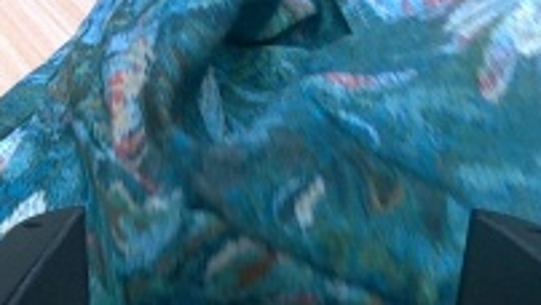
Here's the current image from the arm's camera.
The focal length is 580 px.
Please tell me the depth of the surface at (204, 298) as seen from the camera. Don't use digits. Eleven centimetres.
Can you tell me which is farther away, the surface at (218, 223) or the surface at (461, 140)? The surface at (461, 140).
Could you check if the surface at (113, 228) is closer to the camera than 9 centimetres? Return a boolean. False
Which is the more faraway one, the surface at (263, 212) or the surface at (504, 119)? The surface at (504, 119).
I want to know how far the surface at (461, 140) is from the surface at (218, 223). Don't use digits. Six centimetres.
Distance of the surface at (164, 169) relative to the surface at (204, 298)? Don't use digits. Three centimetres.
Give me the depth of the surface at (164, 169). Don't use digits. Eleven centimetres.
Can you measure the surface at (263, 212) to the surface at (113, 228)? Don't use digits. Three centimetres.
